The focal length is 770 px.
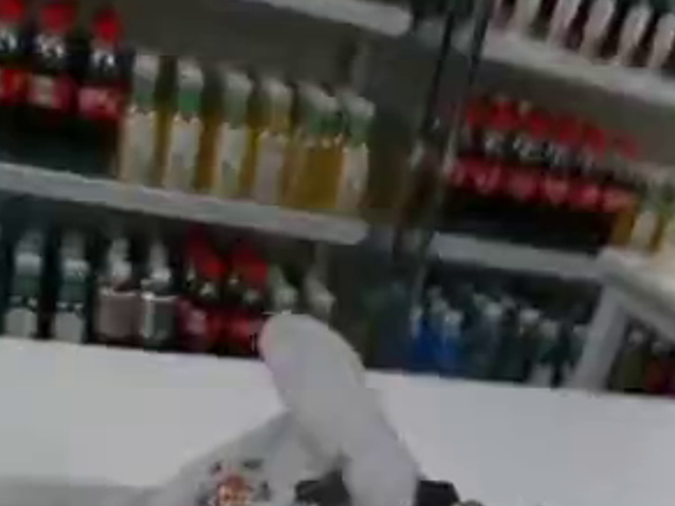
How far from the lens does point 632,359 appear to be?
1622mm

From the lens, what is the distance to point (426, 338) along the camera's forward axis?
4.816ft

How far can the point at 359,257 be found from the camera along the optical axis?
4.598 ft

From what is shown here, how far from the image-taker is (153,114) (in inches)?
48.43

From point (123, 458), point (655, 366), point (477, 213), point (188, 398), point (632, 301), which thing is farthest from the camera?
point (655, 366)

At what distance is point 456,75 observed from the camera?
1196 mm

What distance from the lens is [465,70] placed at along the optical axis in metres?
1.193

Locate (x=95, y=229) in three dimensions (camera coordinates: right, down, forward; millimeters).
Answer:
(-463, -43, 1462)

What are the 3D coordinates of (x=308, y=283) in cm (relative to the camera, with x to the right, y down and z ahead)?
(-5.6, 5.9, 145.8)

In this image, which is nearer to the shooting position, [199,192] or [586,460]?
[586,460]

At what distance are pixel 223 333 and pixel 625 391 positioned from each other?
89.1cm

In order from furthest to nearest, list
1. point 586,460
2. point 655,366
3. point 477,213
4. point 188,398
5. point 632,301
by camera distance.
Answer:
point 655,366 > point 477,213 > point 632,301 > point 586,460 > point 188,398

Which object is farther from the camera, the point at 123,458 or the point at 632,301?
the point at 632,301

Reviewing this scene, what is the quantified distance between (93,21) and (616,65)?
924mm

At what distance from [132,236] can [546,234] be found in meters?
0.805

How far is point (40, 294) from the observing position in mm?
1271

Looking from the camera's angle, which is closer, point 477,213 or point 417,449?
point 417,449

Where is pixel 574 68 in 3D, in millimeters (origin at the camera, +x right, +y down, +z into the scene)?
(427, -332, 1405)

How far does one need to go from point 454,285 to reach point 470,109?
1.267ft

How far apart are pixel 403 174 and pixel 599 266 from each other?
0.391m

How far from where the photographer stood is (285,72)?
161.9 cm

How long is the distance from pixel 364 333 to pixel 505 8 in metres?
0.631

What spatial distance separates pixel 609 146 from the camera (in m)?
1.509
